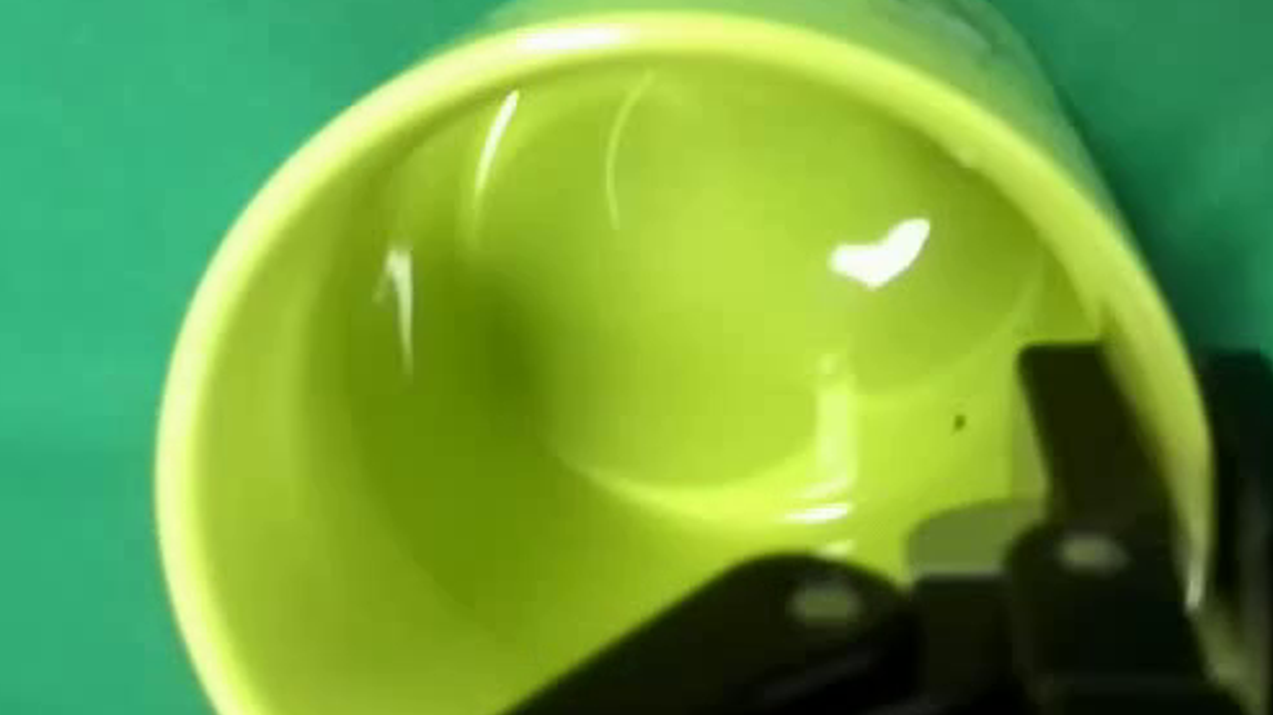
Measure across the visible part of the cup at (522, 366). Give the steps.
Real span: about 7.9 cm
Opposite edges: (157, 474), (1106, 196)
Span in pixels = sqrt((1106 - 157)^2 + (474 - 196)^2) = 989 px
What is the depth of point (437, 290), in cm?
21.5
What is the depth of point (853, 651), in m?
0.12
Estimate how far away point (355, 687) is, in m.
0.17
